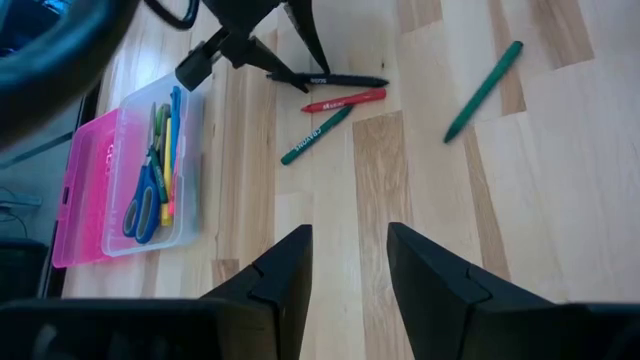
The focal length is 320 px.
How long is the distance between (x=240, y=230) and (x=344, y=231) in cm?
11.9

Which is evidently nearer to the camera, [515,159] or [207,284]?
[515,159]

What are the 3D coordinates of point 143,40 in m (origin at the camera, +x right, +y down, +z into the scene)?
(-0.302, -0.242, 0.542)

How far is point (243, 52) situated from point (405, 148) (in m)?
0.169

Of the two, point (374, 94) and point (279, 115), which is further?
point (279, 115)

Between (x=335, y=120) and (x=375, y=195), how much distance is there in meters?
0.083

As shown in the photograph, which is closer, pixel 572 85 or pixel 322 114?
pixel 572 85

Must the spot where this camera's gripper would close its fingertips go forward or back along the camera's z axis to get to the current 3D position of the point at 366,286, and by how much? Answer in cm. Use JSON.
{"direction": "forward", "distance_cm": 14.7}

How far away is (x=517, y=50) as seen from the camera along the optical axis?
240 millimetres

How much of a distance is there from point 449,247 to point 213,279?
0.238m

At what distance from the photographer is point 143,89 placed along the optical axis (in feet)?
1.451

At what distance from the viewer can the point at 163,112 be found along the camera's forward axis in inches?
16.73

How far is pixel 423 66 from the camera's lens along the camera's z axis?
27.6 cm

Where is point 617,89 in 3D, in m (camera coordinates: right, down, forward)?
(0.190, -0.060, 0.206)

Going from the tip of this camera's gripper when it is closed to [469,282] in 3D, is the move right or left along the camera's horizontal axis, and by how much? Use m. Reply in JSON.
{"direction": "right", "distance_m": 0.020}

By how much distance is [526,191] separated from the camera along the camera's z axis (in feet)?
0.713

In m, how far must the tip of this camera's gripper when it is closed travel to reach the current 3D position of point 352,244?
0.165

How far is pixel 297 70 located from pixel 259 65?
0.052 metres

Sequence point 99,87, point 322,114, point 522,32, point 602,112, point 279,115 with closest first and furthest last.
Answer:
point 602,112 → point 522,32 → point 322,114 → point 279,115 → point 99,87

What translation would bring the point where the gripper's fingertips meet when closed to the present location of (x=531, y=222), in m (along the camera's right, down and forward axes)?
(0.128, 0.007, 0.103)

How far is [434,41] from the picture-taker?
276mm

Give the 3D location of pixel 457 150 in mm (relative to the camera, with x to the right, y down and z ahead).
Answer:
(103, -25, 246)

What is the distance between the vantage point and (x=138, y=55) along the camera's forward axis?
538 millimetres

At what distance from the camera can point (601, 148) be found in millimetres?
202

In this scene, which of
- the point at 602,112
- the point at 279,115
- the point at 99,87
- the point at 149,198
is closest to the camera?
the point at 602,112

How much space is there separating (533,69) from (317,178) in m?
0.190

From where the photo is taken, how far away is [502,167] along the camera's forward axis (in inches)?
8.98
